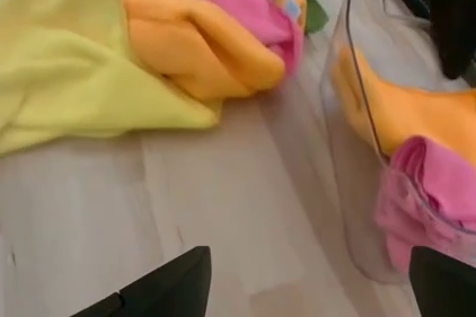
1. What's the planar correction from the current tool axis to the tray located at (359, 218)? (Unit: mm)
Right: 53 millimeters / down: 71 millimeters
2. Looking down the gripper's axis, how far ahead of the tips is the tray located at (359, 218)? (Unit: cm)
Around 19.0 centimeters
